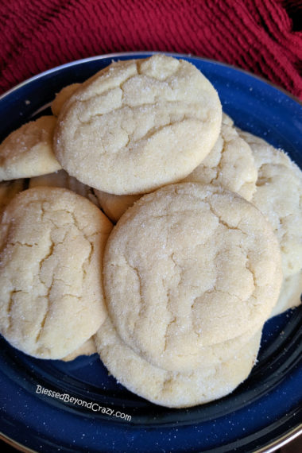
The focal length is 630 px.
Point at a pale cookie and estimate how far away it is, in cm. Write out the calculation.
Location: (190, 272)
Edge pixels: (125, 342), (252, 205)
Apparent span = √((252 - 125)² + (342 - 205)²) = 187 px
Real span ≈ 7.3 cm
Depth = focal length · real span / apparent span = 630 · 7.3 / 187 = 24.6 cm
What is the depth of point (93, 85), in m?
0.260
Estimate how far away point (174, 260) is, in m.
0.245
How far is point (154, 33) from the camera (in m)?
0.317
